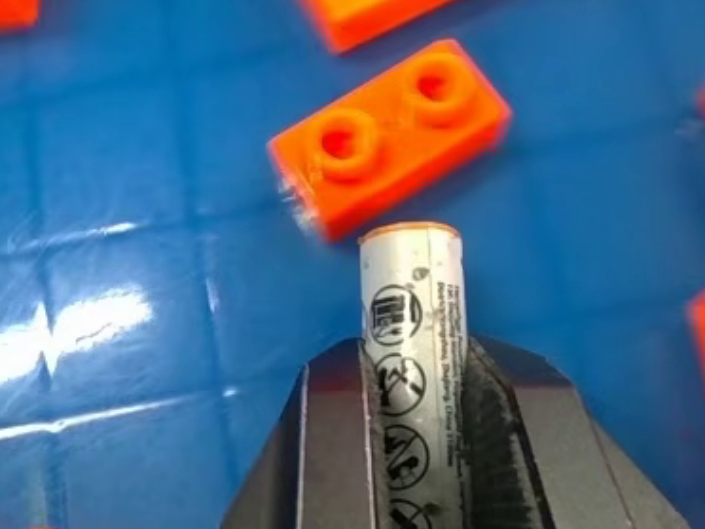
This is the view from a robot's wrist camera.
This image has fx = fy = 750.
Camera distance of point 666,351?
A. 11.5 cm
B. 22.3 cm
A

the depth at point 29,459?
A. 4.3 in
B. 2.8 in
A

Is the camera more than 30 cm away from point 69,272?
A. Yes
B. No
B

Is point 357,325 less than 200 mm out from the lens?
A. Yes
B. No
A

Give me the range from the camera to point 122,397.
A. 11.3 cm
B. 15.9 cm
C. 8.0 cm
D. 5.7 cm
A

